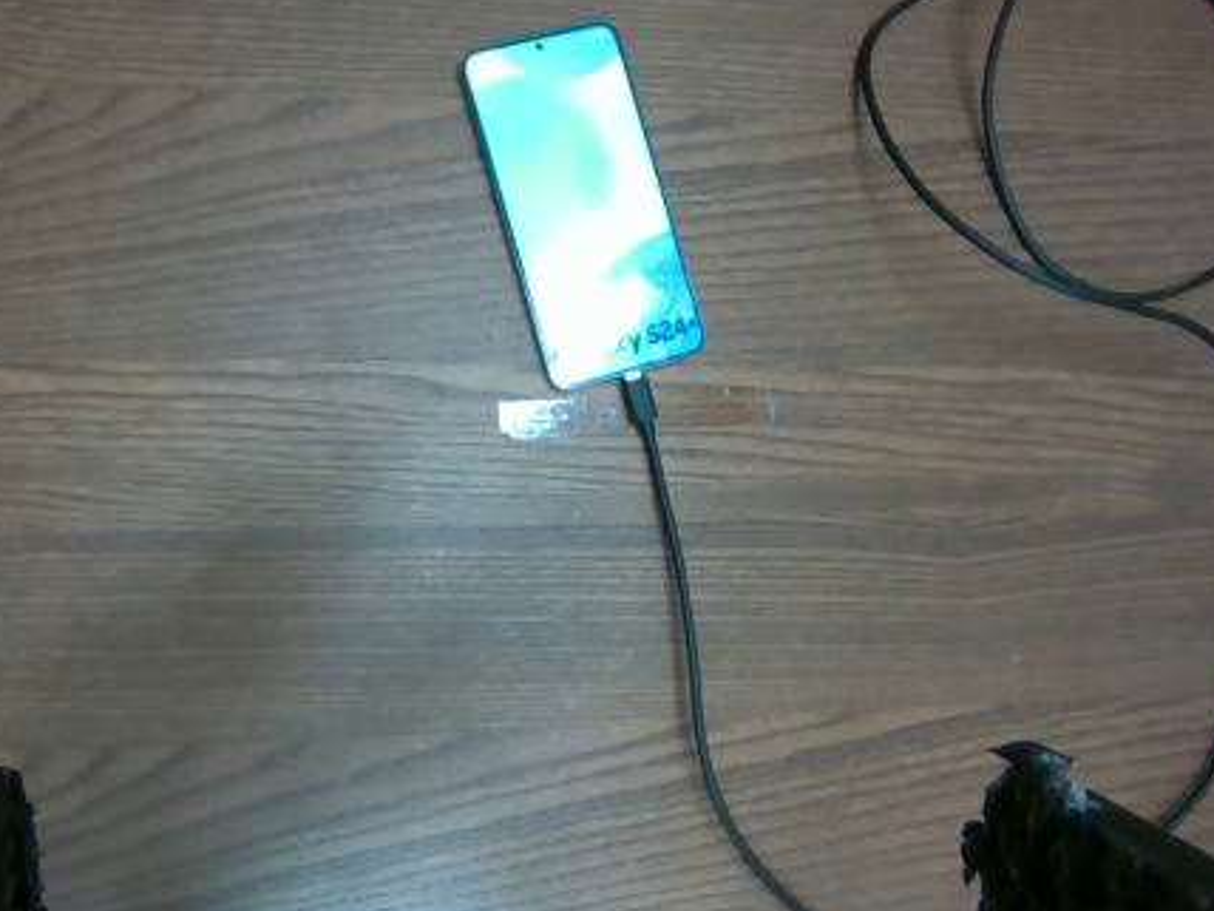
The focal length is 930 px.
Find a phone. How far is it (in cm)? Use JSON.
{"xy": [551, 95], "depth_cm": 41.4}
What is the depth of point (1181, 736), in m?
0.459
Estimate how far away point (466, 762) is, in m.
0.408
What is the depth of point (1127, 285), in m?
0.462
